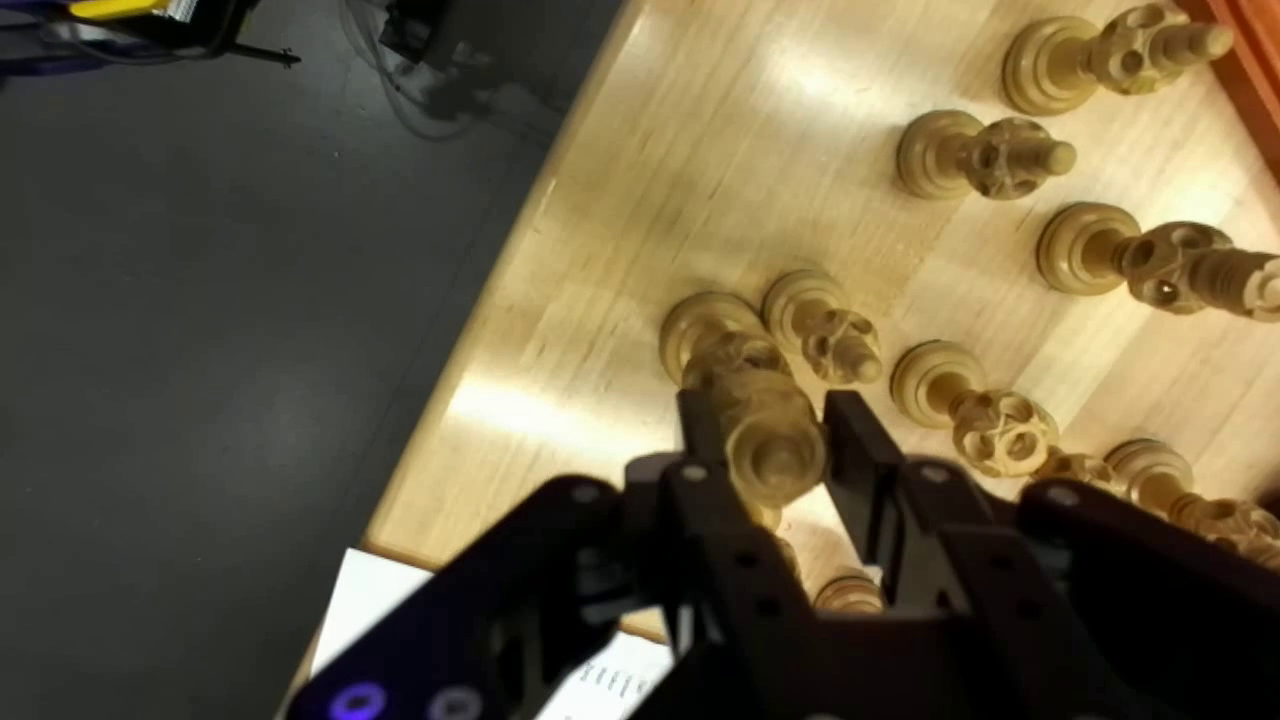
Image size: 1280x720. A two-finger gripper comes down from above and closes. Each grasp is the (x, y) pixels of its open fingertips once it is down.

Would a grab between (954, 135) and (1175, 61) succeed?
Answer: No

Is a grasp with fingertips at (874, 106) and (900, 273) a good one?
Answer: No

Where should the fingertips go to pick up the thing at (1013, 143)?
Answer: [[979, 69], [1005, 242]]

